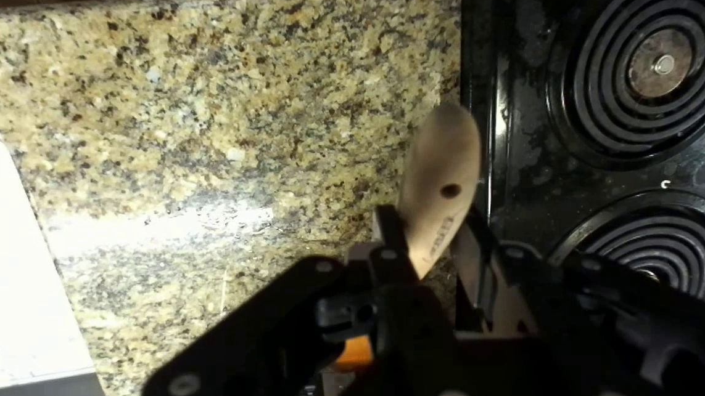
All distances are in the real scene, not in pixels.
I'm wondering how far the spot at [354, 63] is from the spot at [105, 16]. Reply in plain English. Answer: About 7.9 inches, straight-line.
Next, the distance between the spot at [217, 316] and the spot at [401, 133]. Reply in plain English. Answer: Somewhere around 10.6 inches.
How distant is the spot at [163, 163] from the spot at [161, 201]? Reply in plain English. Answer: Approximately 1.5 inches.
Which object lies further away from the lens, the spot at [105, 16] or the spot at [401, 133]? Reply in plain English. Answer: The spot at [401, 133], by depth.
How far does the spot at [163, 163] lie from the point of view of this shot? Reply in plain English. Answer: 15.8 inches or so.
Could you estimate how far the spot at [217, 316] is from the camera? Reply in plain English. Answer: Somewhere near 18.7 inches.
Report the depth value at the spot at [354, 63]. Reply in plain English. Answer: 15.5 inches.
